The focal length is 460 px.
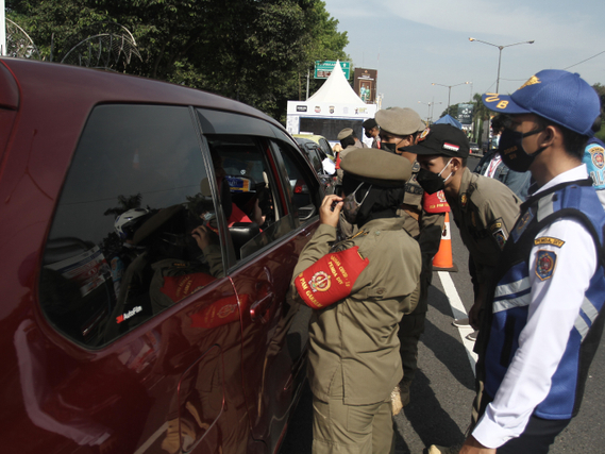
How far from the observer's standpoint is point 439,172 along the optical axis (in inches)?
107

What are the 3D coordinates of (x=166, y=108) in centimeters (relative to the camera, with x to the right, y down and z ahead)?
(-43, -37, 146)

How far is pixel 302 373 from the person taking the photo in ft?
8.29

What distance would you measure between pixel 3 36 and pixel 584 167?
495 cm

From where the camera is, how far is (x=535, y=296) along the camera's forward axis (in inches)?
49.5

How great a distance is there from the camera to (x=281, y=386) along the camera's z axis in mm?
2052

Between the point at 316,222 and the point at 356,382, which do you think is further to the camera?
the point at 316,222

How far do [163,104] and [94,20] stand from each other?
41.8 feet

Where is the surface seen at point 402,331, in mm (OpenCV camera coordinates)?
(656, 683, 3030)

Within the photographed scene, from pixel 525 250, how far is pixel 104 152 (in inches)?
46.3

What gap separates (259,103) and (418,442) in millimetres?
27991

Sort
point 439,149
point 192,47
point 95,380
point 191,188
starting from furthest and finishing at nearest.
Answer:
point 192,47, point 439,149, point 191,188, point 95,380

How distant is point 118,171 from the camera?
120cm

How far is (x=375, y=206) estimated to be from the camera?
1900 millimetres

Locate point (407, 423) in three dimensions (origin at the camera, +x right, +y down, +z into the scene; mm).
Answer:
(667, 1246, 2928)

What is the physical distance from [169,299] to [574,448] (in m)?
2.62

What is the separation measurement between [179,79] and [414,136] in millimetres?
21394

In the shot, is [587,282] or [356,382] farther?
[356,382]

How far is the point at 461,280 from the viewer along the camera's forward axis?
234 inches

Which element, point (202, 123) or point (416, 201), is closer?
point (202, 123)

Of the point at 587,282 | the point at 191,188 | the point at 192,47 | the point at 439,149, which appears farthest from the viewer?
the point at 192,47

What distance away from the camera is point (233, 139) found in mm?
2187

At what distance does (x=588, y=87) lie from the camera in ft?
4.49
